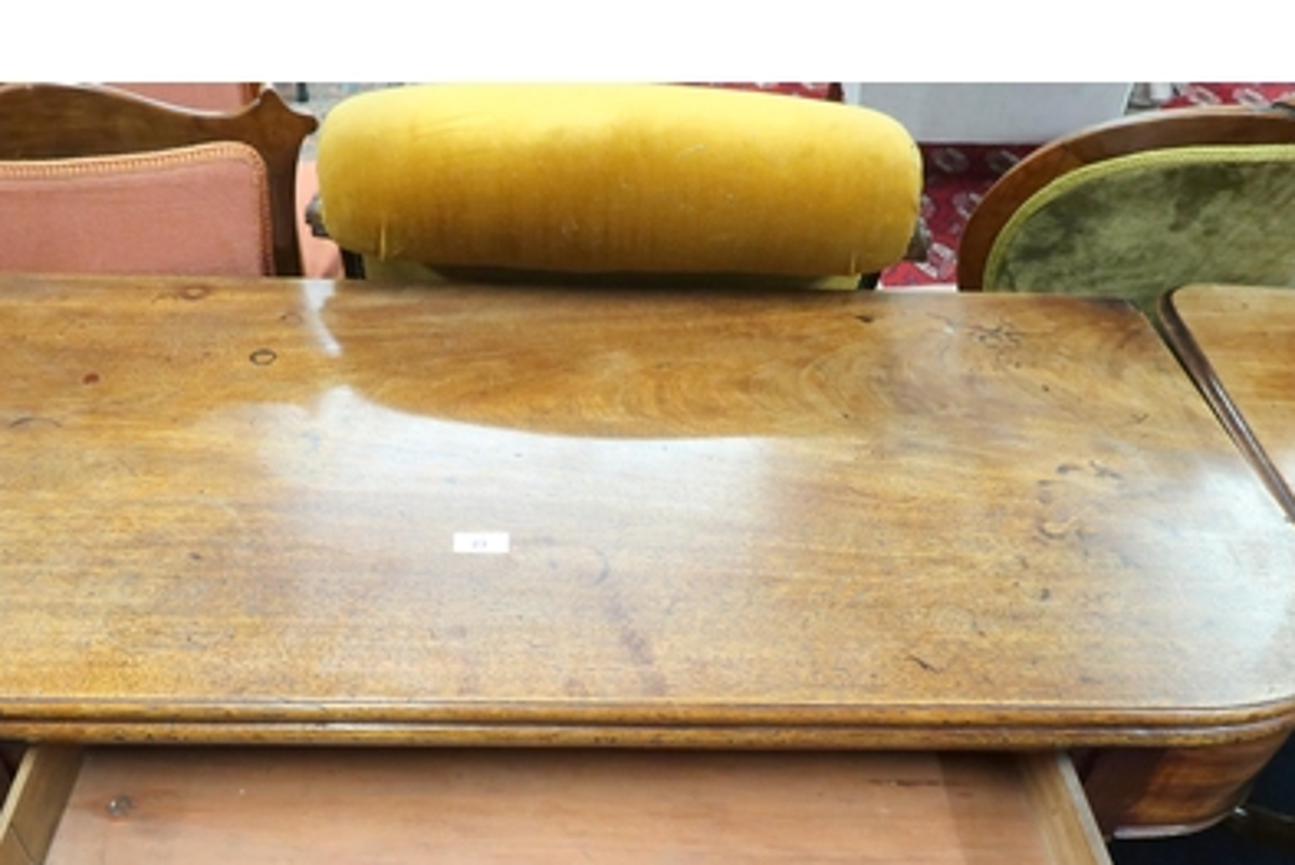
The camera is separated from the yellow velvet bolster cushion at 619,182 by 110.1 cm.
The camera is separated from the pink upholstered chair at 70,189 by 118.2 cm.
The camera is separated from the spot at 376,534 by 94.9 cm.
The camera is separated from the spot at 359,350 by 109.4 cm.
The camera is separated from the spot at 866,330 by 112.5 cm.
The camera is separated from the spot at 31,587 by 90.7 cm.
